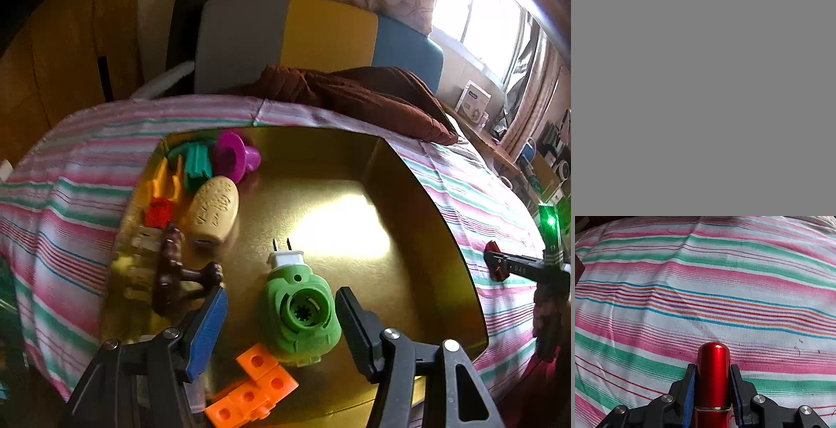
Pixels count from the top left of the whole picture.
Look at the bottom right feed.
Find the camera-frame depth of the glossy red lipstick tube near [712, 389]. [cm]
10.1 cm.
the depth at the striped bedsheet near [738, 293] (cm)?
17.3 cm.
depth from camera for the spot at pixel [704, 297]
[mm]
173 mm.
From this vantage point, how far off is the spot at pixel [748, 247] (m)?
0.213 m.
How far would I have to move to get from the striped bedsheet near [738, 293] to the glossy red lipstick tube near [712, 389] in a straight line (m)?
0.112 m.
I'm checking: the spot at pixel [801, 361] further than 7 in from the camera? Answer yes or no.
No.
